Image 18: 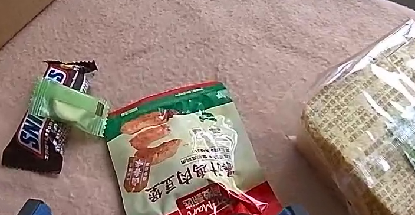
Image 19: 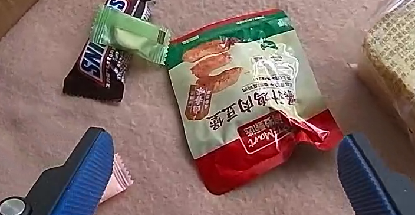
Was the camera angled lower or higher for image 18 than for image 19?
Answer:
Higher.
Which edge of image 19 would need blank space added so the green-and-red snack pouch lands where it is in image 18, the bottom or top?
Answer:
Top.
